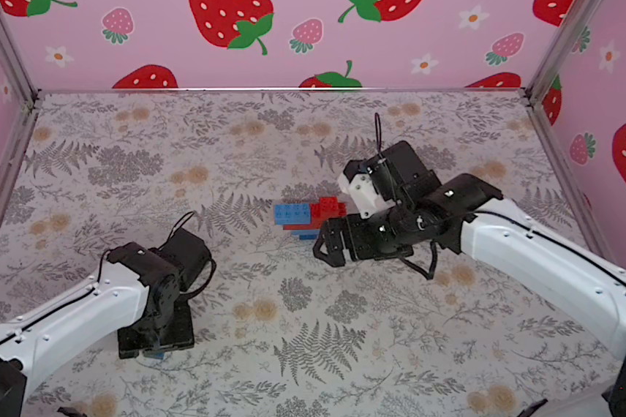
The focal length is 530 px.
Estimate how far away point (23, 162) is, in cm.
111.4
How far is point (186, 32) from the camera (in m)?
1.146
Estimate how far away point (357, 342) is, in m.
0.874
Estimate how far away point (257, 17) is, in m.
1.126
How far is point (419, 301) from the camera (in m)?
0.920
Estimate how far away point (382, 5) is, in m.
1.109
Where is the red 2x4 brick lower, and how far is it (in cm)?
(330, 208), 92.4 cm
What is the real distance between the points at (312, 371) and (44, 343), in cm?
49.9
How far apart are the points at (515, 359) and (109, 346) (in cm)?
65.8
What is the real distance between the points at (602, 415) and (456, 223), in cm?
21.8
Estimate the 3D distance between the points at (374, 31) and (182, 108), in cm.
45.7
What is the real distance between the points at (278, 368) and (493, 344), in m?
0.354
